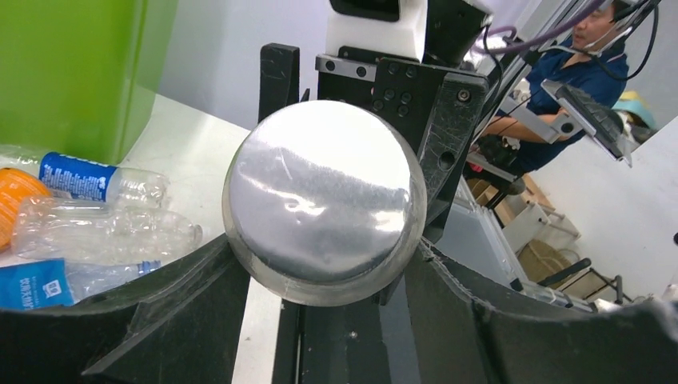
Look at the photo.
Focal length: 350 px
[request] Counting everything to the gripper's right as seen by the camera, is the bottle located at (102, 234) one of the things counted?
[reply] no
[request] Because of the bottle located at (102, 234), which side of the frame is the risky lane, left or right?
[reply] left
